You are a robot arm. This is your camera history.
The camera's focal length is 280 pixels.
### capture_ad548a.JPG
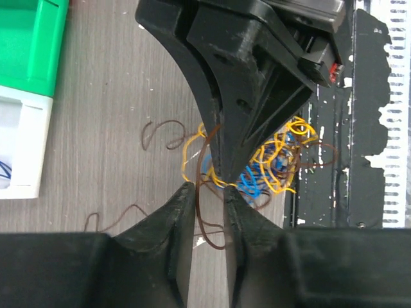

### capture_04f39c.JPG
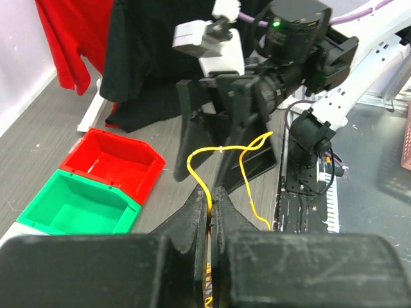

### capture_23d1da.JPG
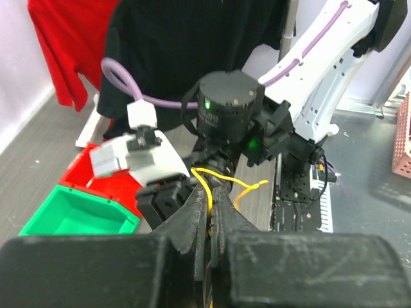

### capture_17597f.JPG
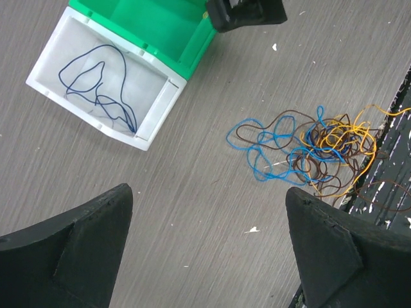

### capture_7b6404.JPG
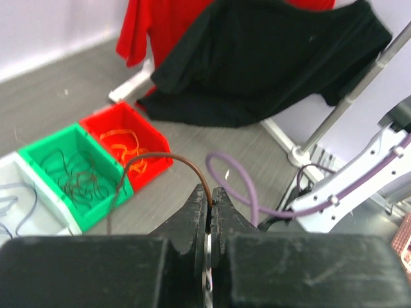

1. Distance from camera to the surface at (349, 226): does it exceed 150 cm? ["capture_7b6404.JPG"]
no
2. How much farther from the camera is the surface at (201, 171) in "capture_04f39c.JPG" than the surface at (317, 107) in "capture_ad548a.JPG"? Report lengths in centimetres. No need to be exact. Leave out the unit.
32
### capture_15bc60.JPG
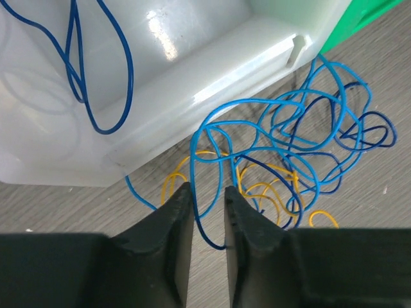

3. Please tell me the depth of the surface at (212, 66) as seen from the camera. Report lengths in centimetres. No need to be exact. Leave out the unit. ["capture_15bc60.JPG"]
12
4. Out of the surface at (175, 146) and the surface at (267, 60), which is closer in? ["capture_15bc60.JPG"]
surface at (267, 60)
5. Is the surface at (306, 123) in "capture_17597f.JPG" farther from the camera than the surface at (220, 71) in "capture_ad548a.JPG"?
yes
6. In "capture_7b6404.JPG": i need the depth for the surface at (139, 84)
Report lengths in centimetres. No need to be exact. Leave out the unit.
78
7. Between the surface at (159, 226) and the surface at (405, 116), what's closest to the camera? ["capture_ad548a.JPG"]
surface at (159, 226)
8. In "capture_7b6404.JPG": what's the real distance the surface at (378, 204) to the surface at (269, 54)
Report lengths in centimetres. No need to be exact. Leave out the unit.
58
